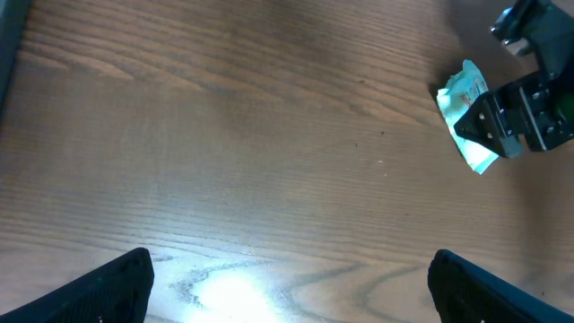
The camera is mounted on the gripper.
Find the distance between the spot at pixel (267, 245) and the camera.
Looks like 33.2 cm.

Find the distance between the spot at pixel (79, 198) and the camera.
Looks like 29.2 cm.

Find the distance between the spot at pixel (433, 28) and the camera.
Looks like 38.0 cm.

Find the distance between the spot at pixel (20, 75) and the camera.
Looks like 28.2 cm.

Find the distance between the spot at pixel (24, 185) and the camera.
Looks like 28.2 cm.

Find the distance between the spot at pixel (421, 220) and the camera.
Looks like 37.4 cm.

